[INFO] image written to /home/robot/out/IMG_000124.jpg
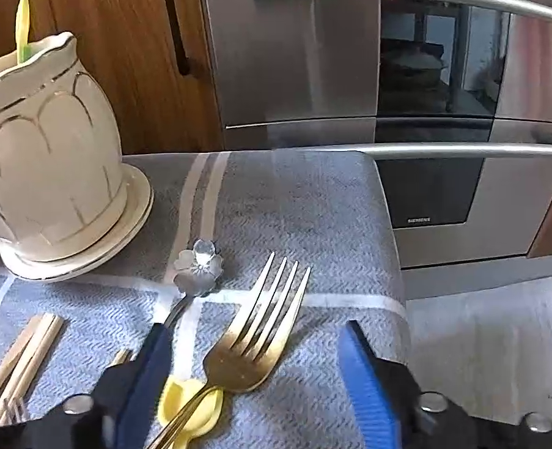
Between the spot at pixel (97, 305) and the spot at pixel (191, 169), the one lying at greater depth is the spot at pixel (191, 169).
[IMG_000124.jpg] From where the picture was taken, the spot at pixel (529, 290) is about 74 centimetres away.
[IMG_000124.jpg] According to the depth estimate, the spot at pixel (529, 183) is 55 centimetres from the camera.
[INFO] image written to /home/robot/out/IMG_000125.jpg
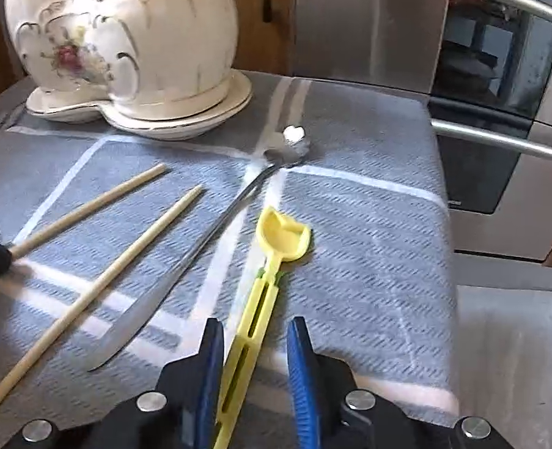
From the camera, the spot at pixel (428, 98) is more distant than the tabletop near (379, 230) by 32 centimetres.
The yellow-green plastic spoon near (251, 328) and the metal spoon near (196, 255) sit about 5 centimetres from each other.
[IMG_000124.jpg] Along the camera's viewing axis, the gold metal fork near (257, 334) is 16 centimetres out.
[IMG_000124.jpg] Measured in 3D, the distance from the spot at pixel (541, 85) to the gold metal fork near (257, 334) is 56 centimetres.
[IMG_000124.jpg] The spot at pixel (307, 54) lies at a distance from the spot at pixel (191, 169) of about 26 centimetres.
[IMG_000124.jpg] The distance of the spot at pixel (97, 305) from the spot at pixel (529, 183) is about 67 centimetres.
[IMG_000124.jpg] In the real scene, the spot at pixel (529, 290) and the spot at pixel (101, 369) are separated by 91 centimetres, point to point.
